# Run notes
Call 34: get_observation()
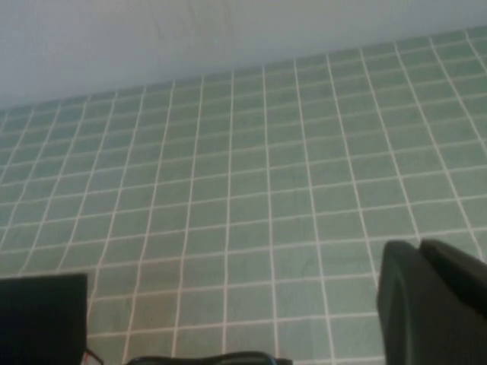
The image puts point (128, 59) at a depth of 799 mm.
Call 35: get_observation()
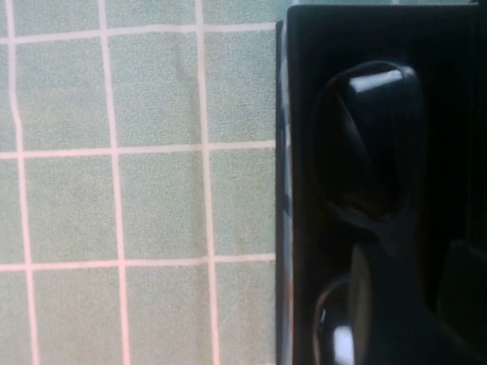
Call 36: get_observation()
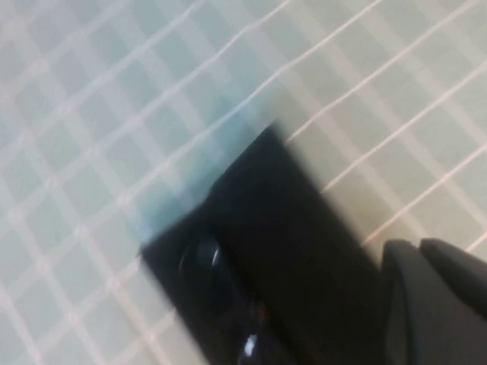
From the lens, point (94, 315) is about 341 mm away.
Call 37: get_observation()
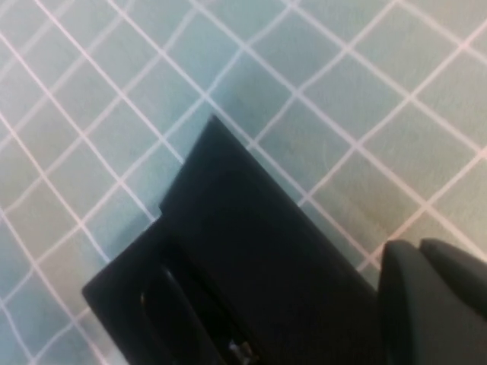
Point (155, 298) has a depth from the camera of 254 mm.
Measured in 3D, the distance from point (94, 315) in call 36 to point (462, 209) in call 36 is 277 mm.
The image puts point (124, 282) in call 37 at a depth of 261 mm.
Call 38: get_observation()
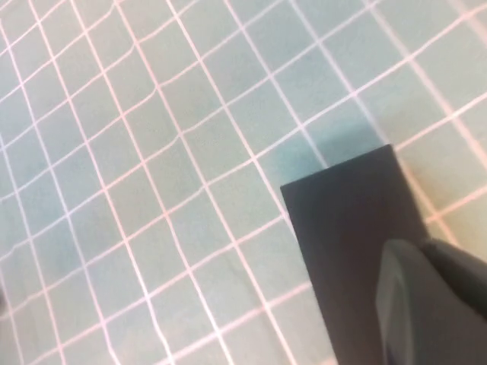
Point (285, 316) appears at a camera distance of 293 mm.
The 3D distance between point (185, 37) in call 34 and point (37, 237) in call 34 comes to 390 mm.
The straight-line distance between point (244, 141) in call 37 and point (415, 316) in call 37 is 218 mm.
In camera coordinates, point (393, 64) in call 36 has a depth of 360 mm.
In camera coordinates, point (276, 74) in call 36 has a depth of 372 mm.
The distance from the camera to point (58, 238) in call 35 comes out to 194 mm.
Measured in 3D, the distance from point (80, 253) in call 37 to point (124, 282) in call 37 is 50 mm.
